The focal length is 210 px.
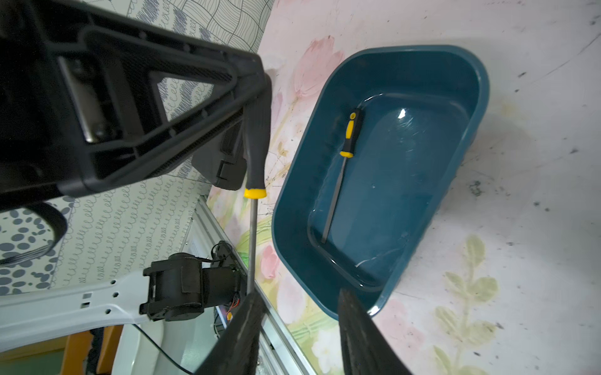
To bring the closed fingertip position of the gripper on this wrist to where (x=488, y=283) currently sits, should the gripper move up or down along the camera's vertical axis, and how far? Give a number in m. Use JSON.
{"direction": "down", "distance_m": 0.028}

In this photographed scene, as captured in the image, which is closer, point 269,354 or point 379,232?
point 379,232

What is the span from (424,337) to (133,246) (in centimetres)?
68.5

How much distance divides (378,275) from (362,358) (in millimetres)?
195

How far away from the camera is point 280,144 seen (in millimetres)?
412

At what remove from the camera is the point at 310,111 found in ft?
1.215

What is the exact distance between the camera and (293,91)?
414mm

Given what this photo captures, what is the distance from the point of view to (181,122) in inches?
3.70

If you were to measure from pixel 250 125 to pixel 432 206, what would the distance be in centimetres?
14.3

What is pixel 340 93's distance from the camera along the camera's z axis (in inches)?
10.74

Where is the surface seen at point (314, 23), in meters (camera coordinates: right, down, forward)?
(0.034, -0.289, 0.407)

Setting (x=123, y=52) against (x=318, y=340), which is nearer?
(x=123, y=52)

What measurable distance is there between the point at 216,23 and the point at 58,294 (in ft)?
1.878

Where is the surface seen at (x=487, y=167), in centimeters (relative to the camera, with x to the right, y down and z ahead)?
(17.4, -1.4, 19.1)

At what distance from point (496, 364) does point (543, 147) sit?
0.545 feet

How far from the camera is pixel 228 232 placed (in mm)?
487

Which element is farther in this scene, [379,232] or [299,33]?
[299,33]

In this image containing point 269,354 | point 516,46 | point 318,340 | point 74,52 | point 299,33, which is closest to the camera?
point 74,52

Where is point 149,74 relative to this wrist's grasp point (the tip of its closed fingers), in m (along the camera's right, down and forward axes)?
(-0.074, -0.101, 0.010)

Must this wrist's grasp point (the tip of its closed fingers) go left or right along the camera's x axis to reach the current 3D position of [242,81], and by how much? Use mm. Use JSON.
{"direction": "left", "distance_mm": 27}

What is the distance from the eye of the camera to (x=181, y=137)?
3.64 inches

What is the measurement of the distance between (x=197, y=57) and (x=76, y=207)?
1.959ft

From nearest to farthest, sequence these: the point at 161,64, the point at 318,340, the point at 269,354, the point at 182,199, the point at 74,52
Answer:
the point at 74,52
the point at 161,64
the point at 318,340
the point at 269,354
the point at 182,199

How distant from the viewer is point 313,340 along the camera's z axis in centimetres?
28.3

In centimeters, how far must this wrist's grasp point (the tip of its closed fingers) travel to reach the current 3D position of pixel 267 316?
30.2

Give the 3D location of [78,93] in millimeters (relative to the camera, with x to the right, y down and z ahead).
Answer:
(-82, -31, 78)

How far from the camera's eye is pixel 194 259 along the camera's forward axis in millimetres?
352
